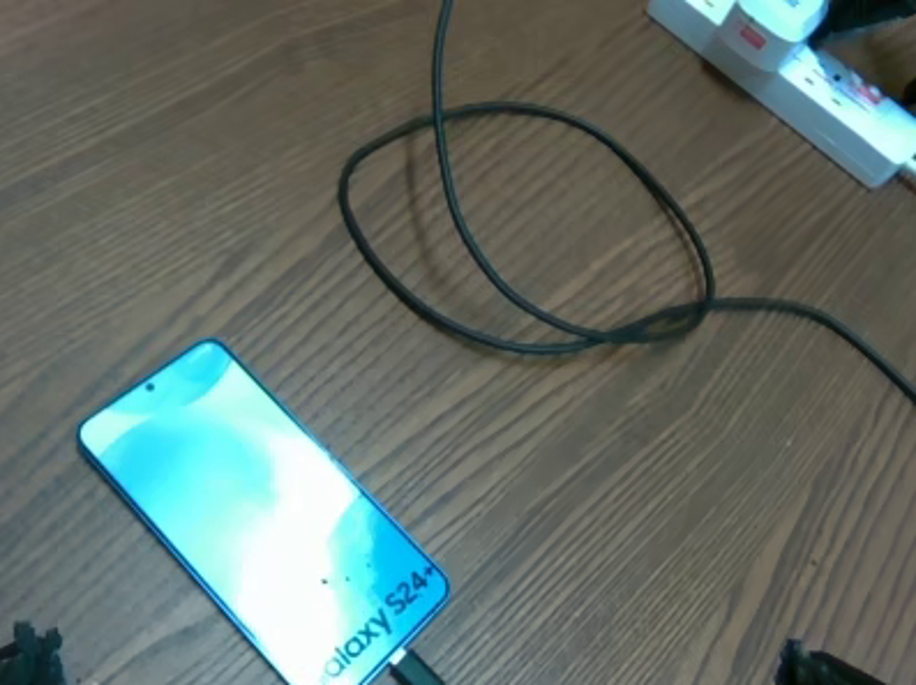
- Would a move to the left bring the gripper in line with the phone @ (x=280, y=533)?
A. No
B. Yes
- B
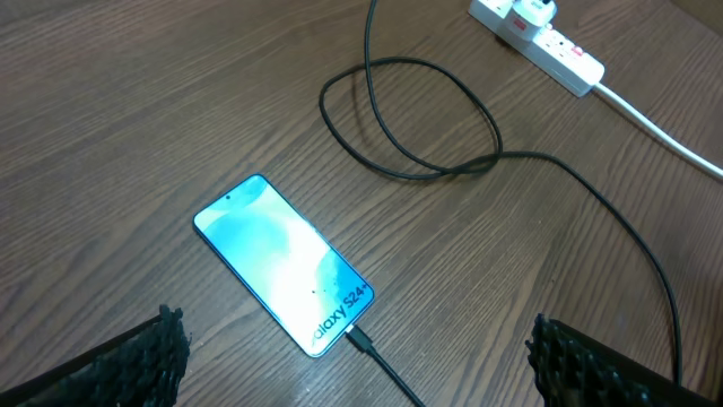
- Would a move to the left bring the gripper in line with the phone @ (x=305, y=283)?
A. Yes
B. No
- A
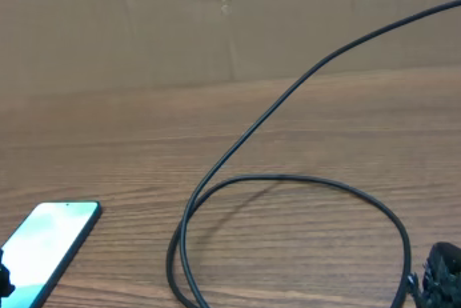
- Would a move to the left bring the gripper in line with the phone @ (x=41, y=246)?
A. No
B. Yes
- B
